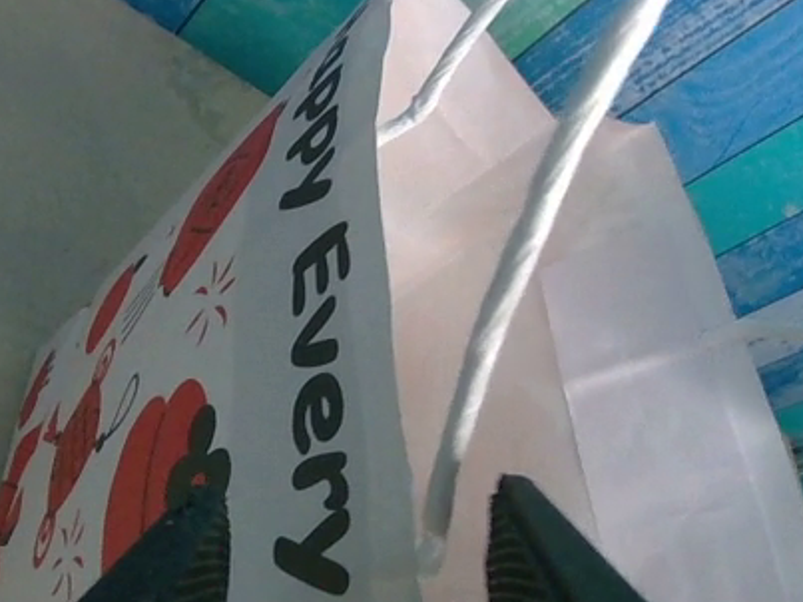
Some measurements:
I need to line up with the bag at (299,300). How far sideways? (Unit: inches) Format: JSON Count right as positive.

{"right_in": -0.5}

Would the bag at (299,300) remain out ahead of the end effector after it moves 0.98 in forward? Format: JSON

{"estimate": true}

